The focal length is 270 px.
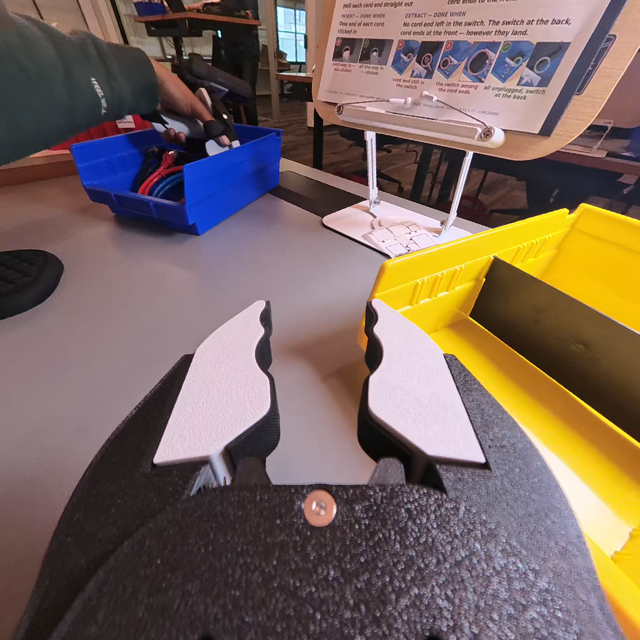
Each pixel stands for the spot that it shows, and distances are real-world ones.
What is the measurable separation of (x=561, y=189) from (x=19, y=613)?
190.4 centimetres

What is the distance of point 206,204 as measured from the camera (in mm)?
410

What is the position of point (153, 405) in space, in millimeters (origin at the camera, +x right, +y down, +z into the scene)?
(-46, 24, 74)

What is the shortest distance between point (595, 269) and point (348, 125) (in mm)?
352

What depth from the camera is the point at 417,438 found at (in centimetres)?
6.6

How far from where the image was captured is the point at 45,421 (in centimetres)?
20.7

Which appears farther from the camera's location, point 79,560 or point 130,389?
point 130,389

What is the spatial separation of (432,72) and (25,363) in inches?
19.93

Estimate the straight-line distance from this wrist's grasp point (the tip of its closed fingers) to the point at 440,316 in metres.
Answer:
0.179

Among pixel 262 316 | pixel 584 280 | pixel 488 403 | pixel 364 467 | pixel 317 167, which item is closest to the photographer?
pixel 488 403

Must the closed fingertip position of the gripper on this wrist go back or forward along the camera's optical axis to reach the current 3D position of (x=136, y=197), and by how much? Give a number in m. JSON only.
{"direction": "forward", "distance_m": 0.253}

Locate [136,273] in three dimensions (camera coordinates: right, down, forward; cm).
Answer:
(-23.8, -6.0, 34.8)

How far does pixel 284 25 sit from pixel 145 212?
665.7 cm

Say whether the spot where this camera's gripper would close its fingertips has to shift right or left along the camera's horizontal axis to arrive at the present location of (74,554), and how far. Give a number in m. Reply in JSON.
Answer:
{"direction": "left", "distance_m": 0.043}

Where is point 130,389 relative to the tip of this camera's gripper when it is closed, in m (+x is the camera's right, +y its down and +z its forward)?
(-0.161, 0.068, 0.084)

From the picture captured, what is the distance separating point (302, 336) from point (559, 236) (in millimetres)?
310

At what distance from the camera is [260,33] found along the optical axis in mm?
4538

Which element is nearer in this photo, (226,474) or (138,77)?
(226,474)

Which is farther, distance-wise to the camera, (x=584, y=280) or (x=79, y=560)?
(x=584, y=280)

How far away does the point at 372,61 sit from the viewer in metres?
0.331

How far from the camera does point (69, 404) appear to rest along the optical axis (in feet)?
0.715

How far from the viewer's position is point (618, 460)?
0.198 m

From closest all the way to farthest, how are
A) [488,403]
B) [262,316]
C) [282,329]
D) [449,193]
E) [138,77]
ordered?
[488,403] < [262,316] < [282,329] < [138,77] < [449,193]

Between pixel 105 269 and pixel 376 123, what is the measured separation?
39.8 cm

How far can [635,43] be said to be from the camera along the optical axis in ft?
0.708

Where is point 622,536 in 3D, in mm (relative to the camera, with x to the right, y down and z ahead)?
(187, 134, 166)

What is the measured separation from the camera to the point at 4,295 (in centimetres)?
28.0
